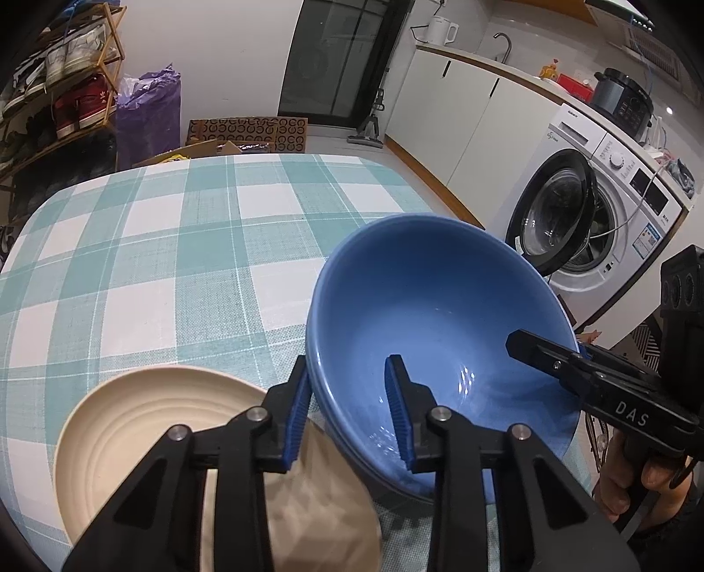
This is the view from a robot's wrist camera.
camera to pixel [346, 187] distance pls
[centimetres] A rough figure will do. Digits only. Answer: 38
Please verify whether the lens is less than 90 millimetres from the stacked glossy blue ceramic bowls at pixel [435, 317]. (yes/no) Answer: no
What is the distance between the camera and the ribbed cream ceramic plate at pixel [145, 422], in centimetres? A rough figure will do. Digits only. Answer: 12
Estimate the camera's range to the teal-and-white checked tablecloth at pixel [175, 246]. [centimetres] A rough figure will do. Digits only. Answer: 24
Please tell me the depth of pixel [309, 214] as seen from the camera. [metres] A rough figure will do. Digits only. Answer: 0.32
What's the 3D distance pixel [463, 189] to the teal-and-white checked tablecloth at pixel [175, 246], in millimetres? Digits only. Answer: 1419
